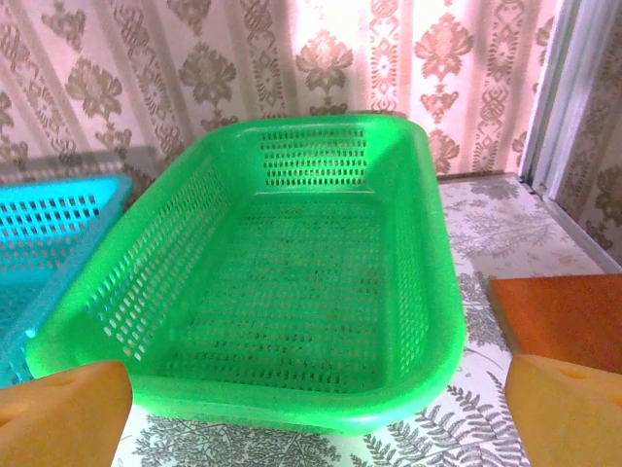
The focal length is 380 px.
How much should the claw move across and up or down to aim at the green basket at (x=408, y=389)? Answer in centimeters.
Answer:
4.4 cm right; 7.1 cm down
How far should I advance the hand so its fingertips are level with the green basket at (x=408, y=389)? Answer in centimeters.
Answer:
around 6.1 cm
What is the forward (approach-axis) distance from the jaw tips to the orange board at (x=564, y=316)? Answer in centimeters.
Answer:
around 17.0 cm
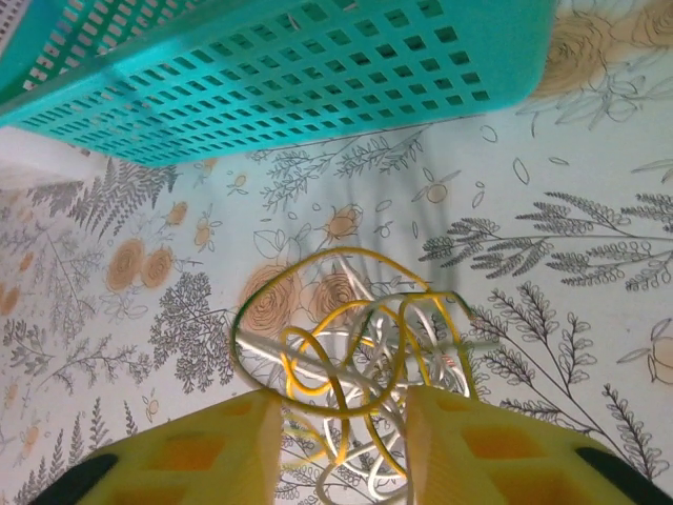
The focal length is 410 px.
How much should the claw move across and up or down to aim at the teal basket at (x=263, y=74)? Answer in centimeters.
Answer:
3.0 cm left; 6.7 cm up
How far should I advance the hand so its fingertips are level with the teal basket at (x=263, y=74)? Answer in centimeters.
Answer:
around 10.6 cm
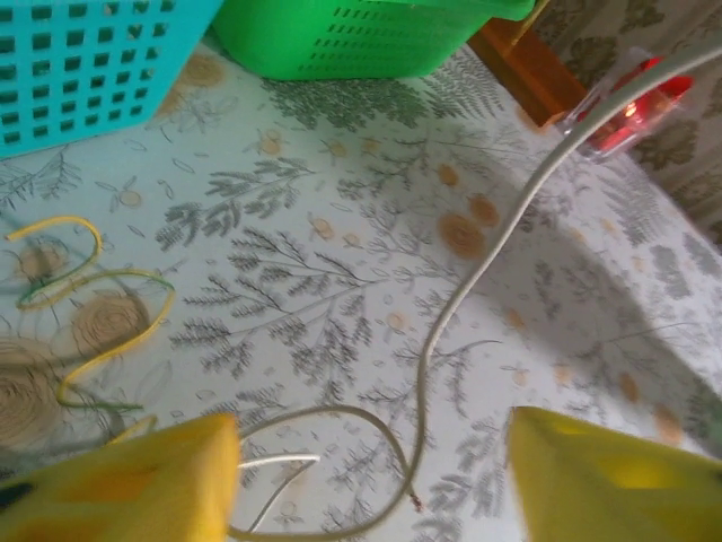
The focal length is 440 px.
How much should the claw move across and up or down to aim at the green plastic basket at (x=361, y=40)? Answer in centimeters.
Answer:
0.5 cm left; 8.3 cm up
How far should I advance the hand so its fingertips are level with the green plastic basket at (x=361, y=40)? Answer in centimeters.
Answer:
around 24.8 cm
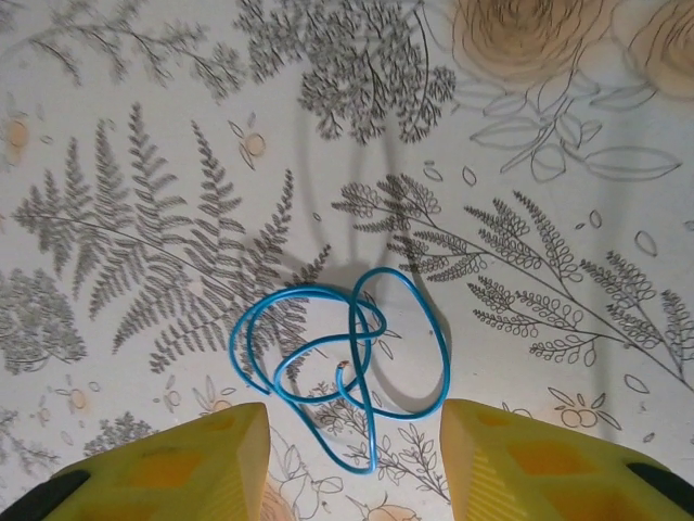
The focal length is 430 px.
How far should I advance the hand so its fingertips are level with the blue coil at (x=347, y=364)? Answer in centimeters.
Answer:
around 4.2 cm
